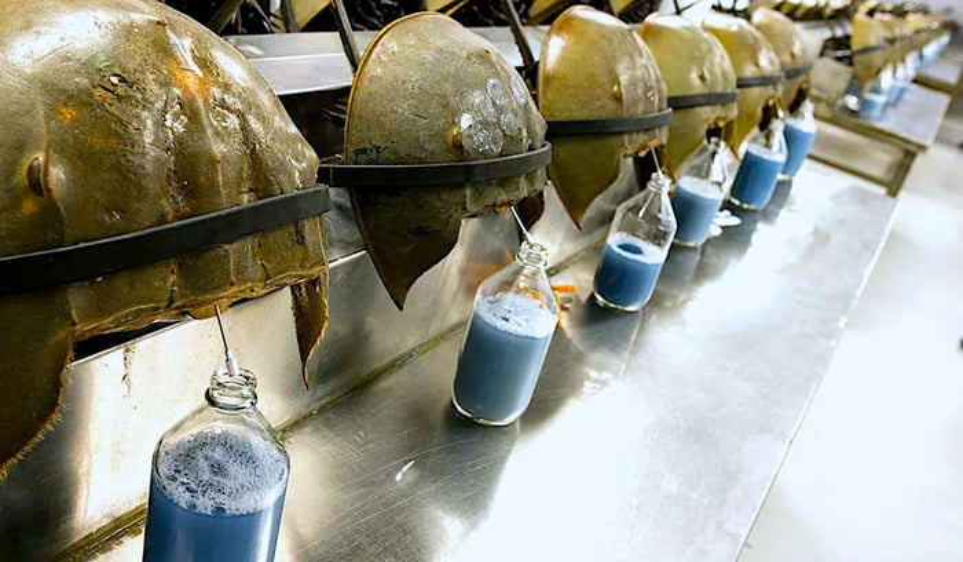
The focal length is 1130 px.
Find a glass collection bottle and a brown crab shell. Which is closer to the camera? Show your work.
Glass collection bottle: at (506, 340), depth ~ 102.7 cm
Brown crab shell: at (432, 126), depth ~ 88.3 cm
Depths: 88.3 < 102.7
Answer: brown crab shell
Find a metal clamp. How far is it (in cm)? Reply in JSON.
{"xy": [434, 172], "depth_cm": 87.8}
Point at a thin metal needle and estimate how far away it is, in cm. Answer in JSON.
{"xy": [227, 347], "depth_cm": 78.4}
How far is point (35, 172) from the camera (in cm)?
62.0
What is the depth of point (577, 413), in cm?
114.3
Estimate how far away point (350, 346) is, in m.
1.060
